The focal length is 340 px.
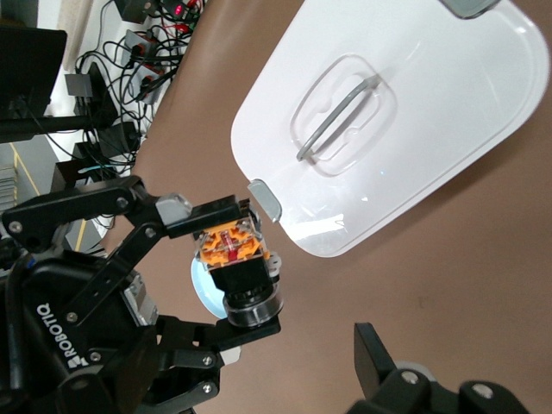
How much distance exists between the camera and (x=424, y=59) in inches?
11.55

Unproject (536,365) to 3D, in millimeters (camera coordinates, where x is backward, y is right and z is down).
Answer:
(-445, 347, 211)

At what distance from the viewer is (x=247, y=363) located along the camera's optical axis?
0.882 metres

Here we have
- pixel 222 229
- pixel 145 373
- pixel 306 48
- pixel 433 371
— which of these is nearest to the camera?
pixel 145 373

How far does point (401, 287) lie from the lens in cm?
53.9

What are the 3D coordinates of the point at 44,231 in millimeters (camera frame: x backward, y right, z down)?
(-147, -104, 10)

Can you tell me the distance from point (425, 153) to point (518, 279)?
10.02 inches

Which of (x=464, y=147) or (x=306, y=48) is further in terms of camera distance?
(x=306, y=48)

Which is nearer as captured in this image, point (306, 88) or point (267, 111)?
point (306, 88)

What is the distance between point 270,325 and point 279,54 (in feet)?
1.041

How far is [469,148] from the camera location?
0.952 feet

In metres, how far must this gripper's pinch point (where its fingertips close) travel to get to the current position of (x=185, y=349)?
0.058

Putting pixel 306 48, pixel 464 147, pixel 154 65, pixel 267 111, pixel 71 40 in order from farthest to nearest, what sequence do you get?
pixel 71 40 > pixel 154 65 > pixel 267 111 > pixel 306 48 > pixel 464 147

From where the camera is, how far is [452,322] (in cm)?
50.1

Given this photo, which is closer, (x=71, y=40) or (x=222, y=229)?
(x=222, y=229)

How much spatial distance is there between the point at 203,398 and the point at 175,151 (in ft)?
2.242

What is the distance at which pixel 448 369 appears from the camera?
0.527m

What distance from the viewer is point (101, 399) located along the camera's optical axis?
9.4 centimetres

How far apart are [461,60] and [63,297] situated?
0.328 meters

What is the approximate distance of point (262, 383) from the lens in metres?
0.864

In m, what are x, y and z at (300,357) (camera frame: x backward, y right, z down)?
(-0.742, 0.050, 0.333)

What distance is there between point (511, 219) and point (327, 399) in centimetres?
54.2

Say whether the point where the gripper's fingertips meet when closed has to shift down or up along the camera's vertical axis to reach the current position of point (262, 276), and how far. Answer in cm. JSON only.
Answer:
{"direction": "up", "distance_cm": 2.4}

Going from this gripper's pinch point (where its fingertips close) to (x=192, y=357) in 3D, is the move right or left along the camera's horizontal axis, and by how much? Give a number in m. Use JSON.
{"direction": "left", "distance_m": 0.040}

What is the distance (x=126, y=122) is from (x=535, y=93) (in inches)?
36.48

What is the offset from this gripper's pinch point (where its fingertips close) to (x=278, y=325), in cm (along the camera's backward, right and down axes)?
(-2.9, 1.1, 0.8)

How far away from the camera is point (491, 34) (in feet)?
0.854
